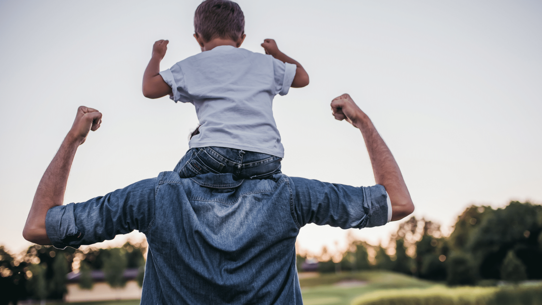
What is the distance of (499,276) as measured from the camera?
37656 millimetres

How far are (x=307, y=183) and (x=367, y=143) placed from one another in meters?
0.40

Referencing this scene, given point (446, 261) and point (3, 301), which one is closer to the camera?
point (3, 301)

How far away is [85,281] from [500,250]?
5064 cm

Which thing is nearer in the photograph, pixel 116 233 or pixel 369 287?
pixel 116 233

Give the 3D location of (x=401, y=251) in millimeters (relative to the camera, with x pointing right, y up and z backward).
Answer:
(19496, -14849, -55062)

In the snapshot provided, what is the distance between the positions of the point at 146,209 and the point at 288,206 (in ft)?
1.81

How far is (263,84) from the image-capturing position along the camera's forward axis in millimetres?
1710

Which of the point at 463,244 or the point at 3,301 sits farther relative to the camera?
the point at 463,244

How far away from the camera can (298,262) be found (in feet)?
205

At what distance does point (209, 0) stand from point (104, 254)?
56106 millimetres

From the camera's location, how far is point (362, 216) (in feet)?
4.90

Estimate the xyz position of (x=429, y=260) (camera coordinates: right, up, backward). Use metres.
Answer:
(21.34, -14.50, -49.53)

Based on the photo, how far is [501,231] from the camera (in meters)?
38.8

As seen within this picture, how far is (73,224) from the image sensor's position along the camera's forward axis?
136 centimetres

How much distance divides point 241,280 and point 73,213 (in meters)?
0.68

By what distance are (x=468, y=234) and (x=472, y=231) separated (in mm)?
5239

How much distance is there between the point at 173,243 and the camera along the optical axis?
1.41m

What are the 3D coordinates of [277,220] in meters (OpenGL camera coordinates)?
(0.03, -0.27, -1.45)

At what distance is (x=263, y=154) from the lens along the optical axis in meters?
1.58

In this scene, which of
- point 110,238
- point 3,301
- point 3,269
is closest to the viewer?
point 110,238

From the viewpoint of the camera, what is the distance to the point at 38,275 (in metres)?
35.0

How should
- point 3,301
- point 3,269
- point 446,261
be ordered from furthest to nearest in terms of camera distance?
point 446,261
point 3,301
point 3,269
